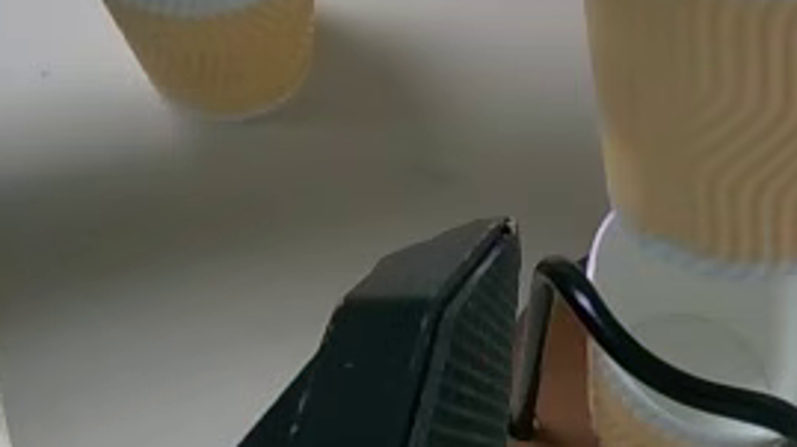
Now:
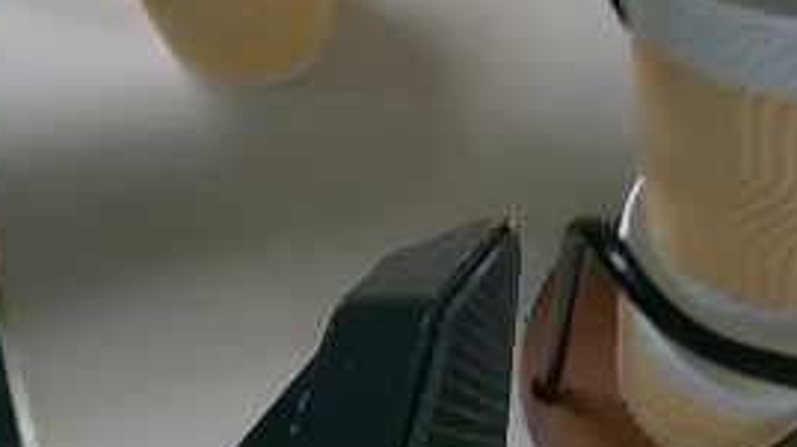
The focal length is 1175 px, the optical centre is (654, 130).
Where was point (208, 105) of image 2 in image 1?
[190, 137]
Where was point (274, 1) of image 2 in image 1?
[255, 39]
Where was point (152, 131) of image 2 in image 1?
[135, 166]
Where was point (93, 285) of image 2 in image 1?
[74, 318]
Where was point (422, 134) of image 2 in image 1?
[401, 169]
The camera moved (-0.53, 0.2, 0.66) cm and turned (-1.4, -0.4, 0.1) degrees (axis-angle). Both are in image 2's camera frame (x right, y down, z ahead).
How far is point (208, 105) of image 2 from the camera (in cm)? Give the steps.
Match in image 1: (190, 137)
Lens distortion: small
With the camera's turn undone = (190, 137) rotated by (1.4, 0.4, -0.1) degrees = (199, 109)
Parallax in x = 199 − 208 = -9 px, too small to triangulate
Depth ≈ 38.0 cm
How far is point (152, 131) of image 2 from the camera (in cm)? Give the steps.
Match in image 1: (135, 166)
Lens distortion: small
With the camera's turn undone = (135, 166) rotated by (1.4, 0.4, -0.1) degrees = (145, 138)
Parallax in x = 145 − 152 = -7 px, too small to triangulate
Depth ≈ 37.4 cm
